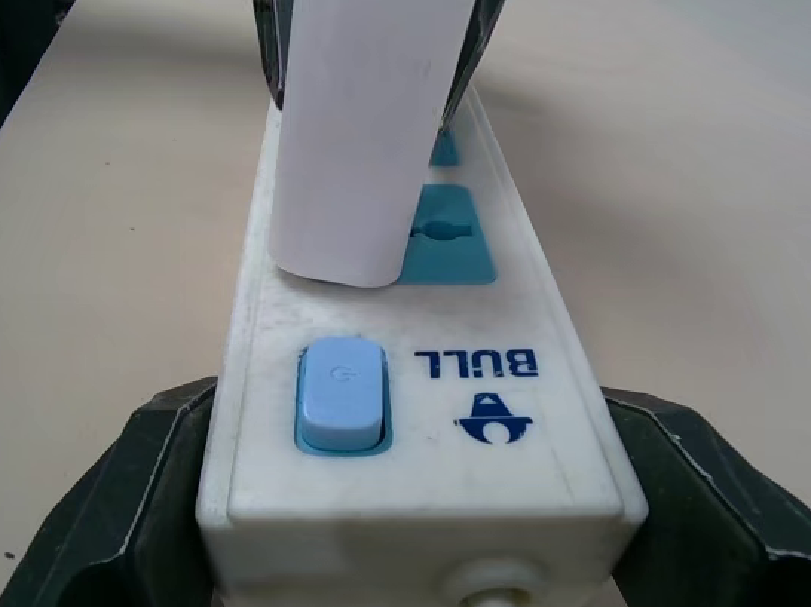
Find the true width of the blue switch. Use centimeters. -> roughly 1.1cm
